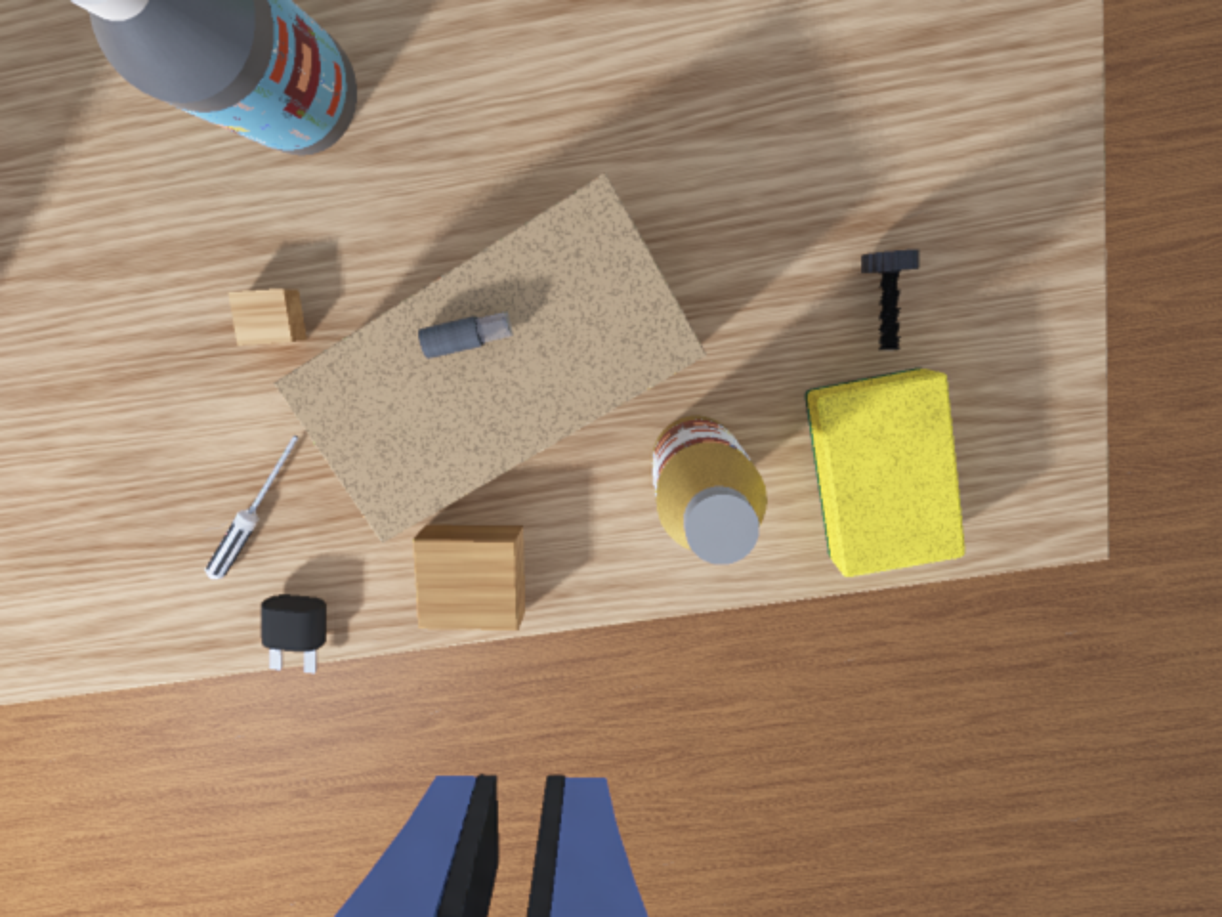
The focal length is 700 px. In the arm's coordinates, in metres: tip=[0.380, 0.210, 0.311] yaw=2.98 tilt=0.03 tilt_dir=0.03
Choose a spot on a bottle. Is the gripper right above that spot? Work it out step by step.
Bottle: at (707, 490)
Spot straight below the gripper: (614, 404)
Error right in the image ≈ 0.043 m
Error up in the image ≈ -0.017 m
Image right, in the arm's axes = (cos(yaw), sin(yaw)) = (cos(2.98), sin(2.98)) = (-0.987, 0.161)
Image up, in the arm's axes = (-sin(yaw), cos(yaw)) = (-0.161, -0.987)
Move = error right × image right + error up × image up = 0.043 × (-0.987, 0.161) + (-0.017) × (-0.161, -0.987) = (-0.040, 0.024) m
New position = tip + move = (0.380, 0.210) + (-0.040, 0.024) = (0.340, 0.234) m
Length of the move = √((-0.040)² + 0.024²) = 0.047 m
Lined up (within 0.02 m)? 0.047 ≥ 0.02, so no
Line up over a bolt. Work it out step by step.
Bolt: at (888, 289)
Spot straight below the gripper: (614, 404)
Error right in the image ≈ 0.147 m
Error up in the image ≈ 0.067 m
Image right, in the arm's axes = (cos(yaw), sin(yaw)) = (cos(2.98), sin(2.98)) = (-0.987, 0.161)
Image up, in the arm's axes = (-sin(yaw), cos(yaw)) = (-0.161, -0.987)
Move = error right × image right + error up × image up = 0.147 × (-0.987, 0.161) + 0.067 × (-0.161, -0.987) = (-0.156, -0.042) m
New position = tip + move = (0.380, 0.210) + (-0.156, -0.042) = (0.224, 0.168) m
Length of the move = √((-0.156)² + (-0.042)²) = 0.162 m
Lined up before moving (within 0.02 m)? 0.162 ≥ 0.02, so no
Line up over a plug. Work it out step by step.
Plug: at (463, 335)
Spot straight below the gripper: (614, 404)
Error right in the image ≈ -0.071 m
Error up in the image ≈ 0.042 m
Image right, in the arm's axes = (cos(yaw), sin(yaw)) = (cos(2.98), sin(2.98)) = (-0.987, 0.161)
Image up, in the arm's axes = (-sin(yaw), cos(yaw)) = (-0.161, -0.987)
Move = error right × image right + error up × image up = -0.071 × (-0.987, 0.161) + 0.042 × (-0.161, -0.987) = (0.063, -0.053) m
New position = tip + move = (0.380, 0.210) + (0.063, -0.053) = (0.443, 0.157) m
Length of the move = √(0.063² + (-0.053)²) = 0.082 m
Lined up before moving (within 0.02 m)? 0.082 ≥ 0.02, so no
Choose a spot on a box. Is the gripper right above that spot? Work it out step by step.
Box: at (501, 388)
Spot straight below the gripper: (614, 404)
Error right in the image ≈ -0.055 m
Error up in the image ≈ 0.015 m
Image right, in the arm's axes = (cos(yaw), sin(yaw)) = (cos(2.98), sin(2.98)) = (-0.987, 0.161)
Image up, in the arm's axes = (-sin(yaw), cos(yaw)) = (-0.161, -0.987)
Move = error right × image right + error up × image up = -0.055 × (-0.987, 0.161) + 0.015 × (-0.161, -0.987) = (0.052, -0.024) m
New position = tip + move = (0.380, 0.210) + (0.052, -0.024) = (0.432, 0.186) m
Length of the move = √(0.052² + (-0.024)²) = 0.057 m
Lined up (within 0.02 m)? 0.057 ≥ 0.02, so no
